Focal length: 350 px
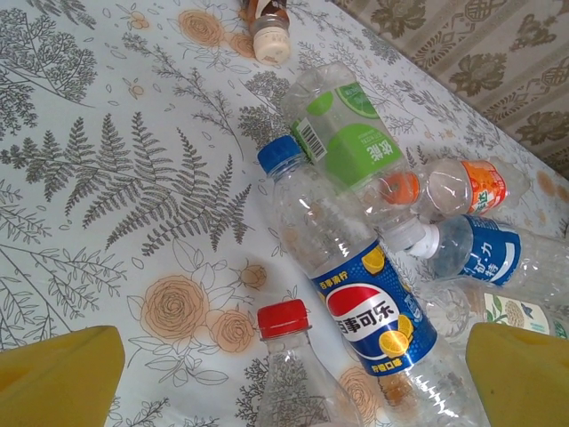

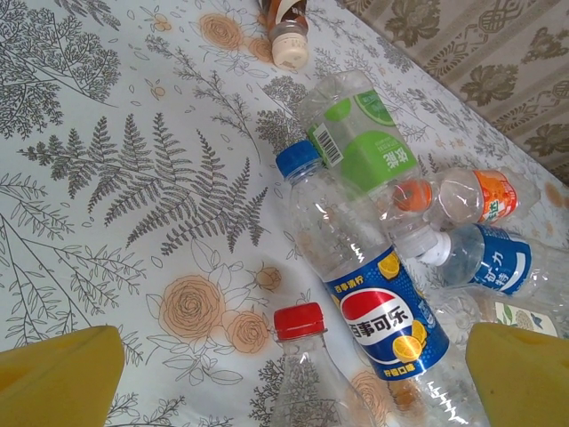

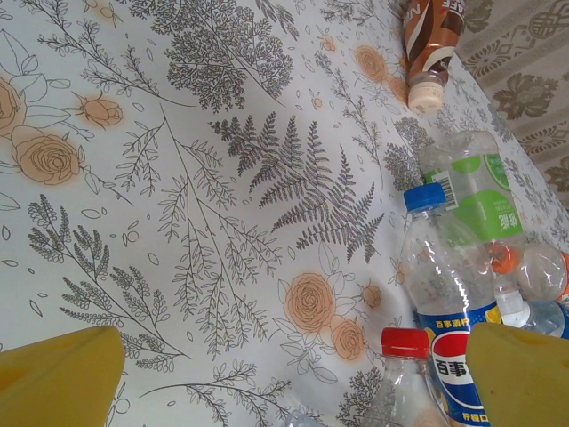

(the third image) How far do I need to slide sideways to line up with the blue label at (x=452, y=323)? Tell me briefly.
Estimate: 11.4cm to the right.

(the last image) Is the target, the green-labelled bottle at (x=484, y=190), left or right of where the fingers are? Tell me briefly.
From what I can see, right.

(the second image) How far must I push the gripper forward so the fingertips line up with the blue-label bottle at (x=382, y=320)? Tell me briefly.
Around 10.0cm to go.

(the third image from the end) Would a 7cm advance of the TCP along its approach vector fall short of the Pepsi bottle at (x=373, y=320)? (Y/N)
Y

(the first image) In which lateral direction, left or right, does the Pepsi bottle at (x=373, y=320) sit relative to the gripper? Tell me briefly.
Right, that's it.

